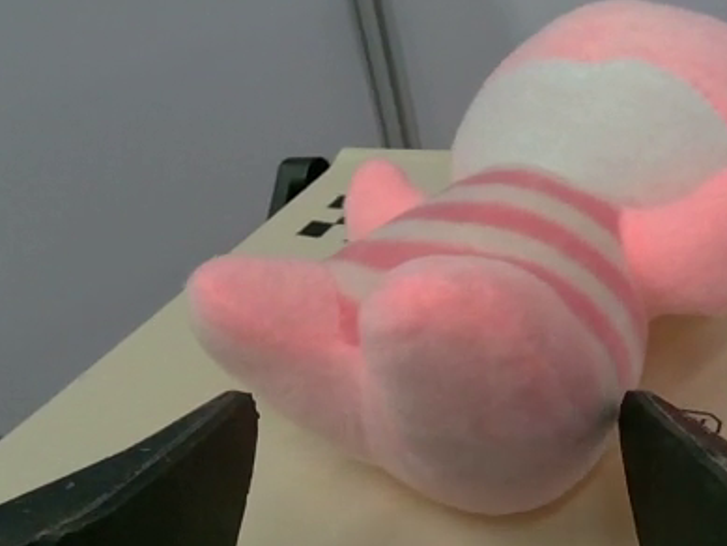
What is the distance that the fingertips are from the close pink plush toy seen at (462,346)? 3.0 centimetres, roughly.
